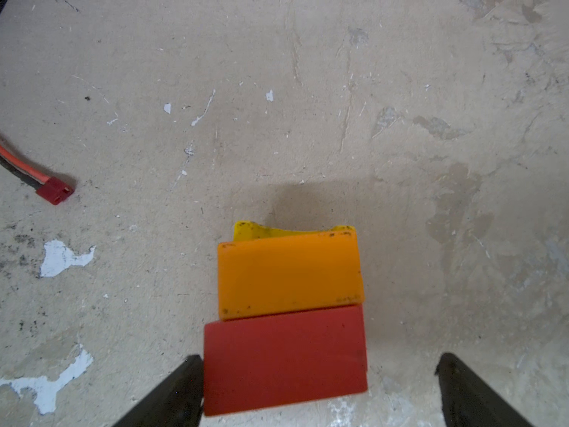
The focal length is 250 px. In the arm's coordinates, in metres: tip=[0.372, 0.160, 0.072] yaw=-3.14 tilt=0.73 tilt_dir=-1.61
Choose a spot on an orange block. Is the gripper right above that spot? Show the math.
Orange block: at (289, 274)
Spot straight below the gripper: (317, 370)
Offset right in the picture ≈ -0.012 m
Offset up in the picture ≈ 0.032 m
Picture right, in the arm's axes = (cos(yaw), sin(yaw)) = (cos(-3.14), sin(-3.14)) = (-1.000, -0.002)
Picture up, in the arm's axes = (-sin(yaw), cos(yaw)) = (0.002, -1.000)
Move = offset right × picture right + offset up × picture up = -0.012 × (-1.000, -0.002) + 0.032 × (0.002, -1.000) = (0.012, -0.032) m
Goal = tip + move = (0.372, 0.160) + (0.012, -0.032) = (0.384, 0.128) m
Distance to move = √(0.012² + (-0.032)²) = 0.034 m
Lined up (within 0.02 m)? 0.034 ≥ 0.02, so no
